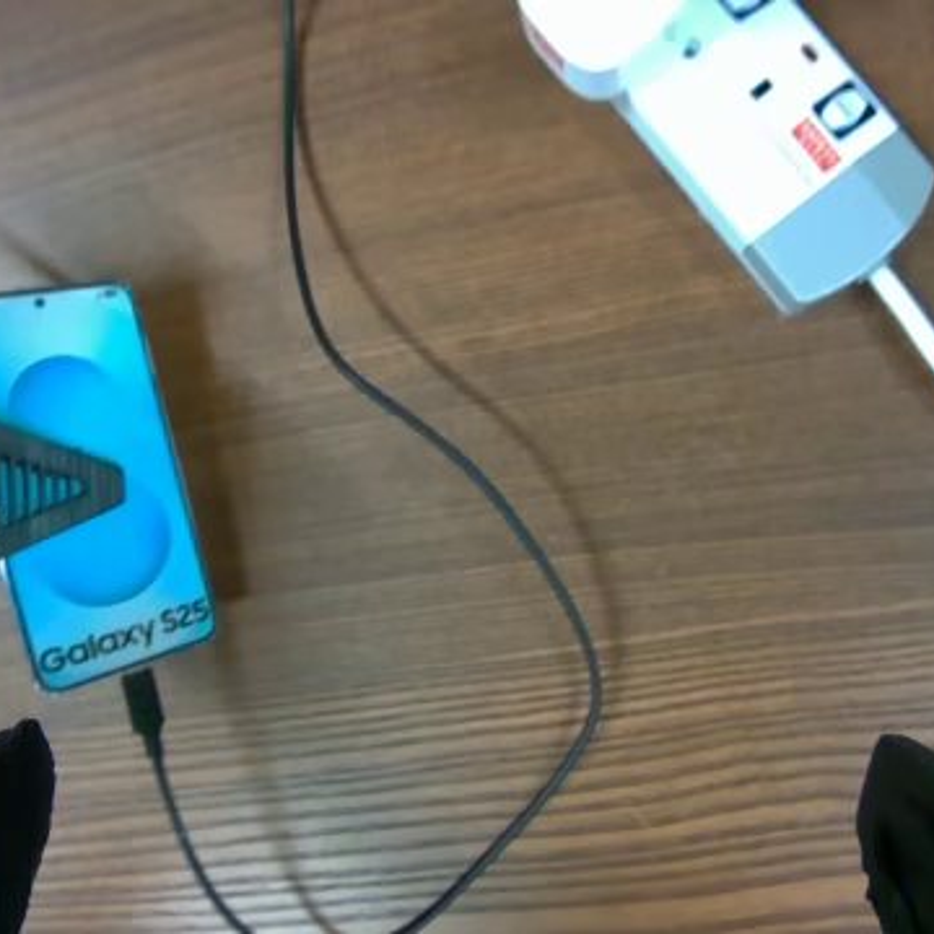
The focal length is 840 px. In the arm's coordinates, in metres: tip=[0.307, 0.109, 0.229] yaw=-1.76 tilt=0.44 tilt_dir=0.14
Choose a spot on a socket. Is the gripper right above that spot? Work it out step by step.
Socket: pixel (751, 131)
Where the gripper would land: (549, 545)
Offset right in the picture: about 0.069 m
Offset up in the picture: about 0.148 m
Picture right, in the arm's axes = (cos(yaw), sin(yaw)) = (cos(-1.76), sin(-1.76)) = (-0.188, -0.982)
Picture up, in the arm's axes = (-sin(yaw), cos(yaw)) = (0.982, -0.188)
Move = offset right * picture right + offset up * picture up = 0.069 * (-0.188, -0.982) + 0.148 * (0.982, -0.188) = (0.132, -0.096) m
Goal = tip + move = (0.307, 0.109) + (0.132, -0.096) = (0.439, 0.013) m
Length of the move = sqrt(0.132^2 + (-0.096)^2) = 0.163 m
Lined up (within 0.02 m)? 0.163 >= 0.02, so no
